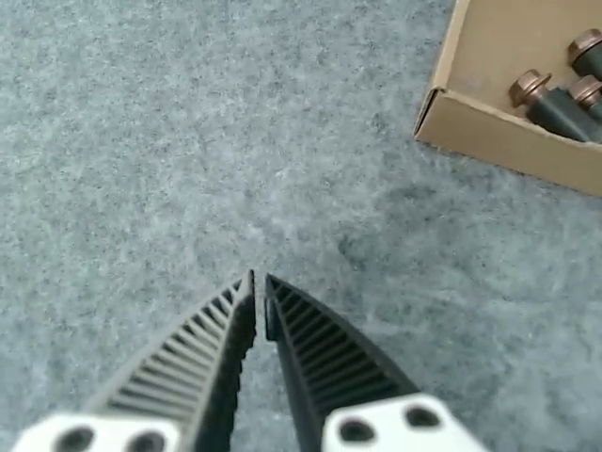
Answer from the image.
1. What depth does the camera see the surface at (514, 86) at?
20.8 centimeters
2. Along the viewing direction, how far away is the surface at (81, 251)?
19.7 centimeters
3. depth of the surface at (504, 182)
19.3 centimeters
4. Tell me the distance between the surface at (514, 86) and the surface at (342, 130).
8.7 centimeters
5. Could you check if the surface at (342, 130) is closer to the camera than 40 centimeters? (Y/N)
Y
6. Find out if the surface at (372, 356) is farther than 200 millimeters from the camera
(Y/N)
N
